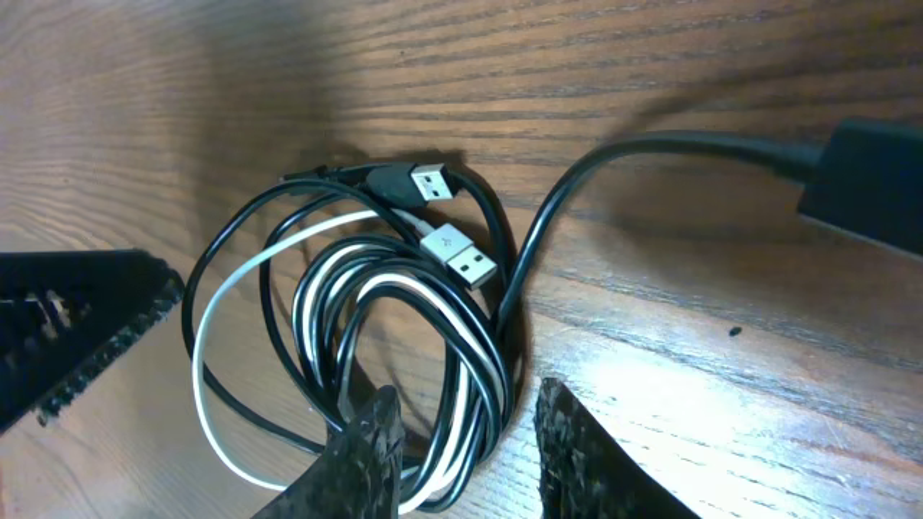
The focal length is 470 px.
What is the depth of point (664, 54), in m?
0.12
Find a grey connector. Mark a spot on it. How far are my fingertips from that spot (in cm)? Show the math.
Where the fingertips would meet: at (456, 429), depth ~ 9.5 cm
Grey connector: at (447, 244), depth ~ 15.8 cm
Forward = object depth - fingertip depth = 15.8 - 9.5 = 6.3 cm
Right of the fingertips ~ -0.3 cm
Down from the fingertips ~ -3.9 cm
Distance = sqrt(forward**2 + right**2 + down**2) = sqrt(6.3**2 + (-0.3)**2 + (-3.9)**2) = 7.4 cm
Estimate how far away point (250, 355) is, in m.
0.25
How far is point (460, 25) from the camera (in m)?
0.16
